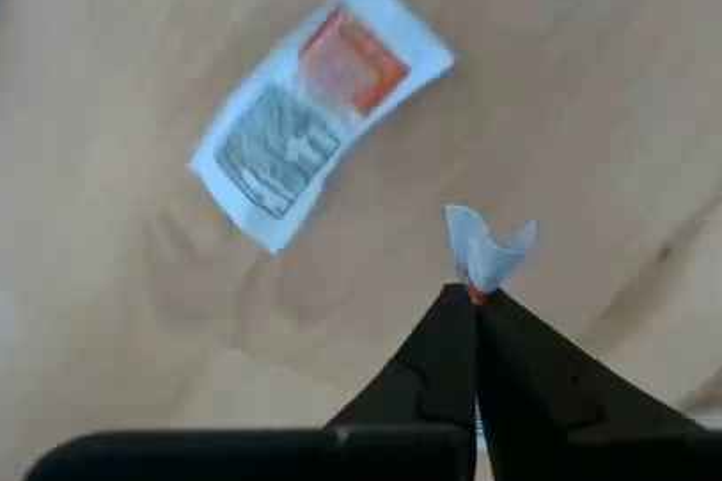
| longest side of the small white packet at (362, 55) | 6cm. |
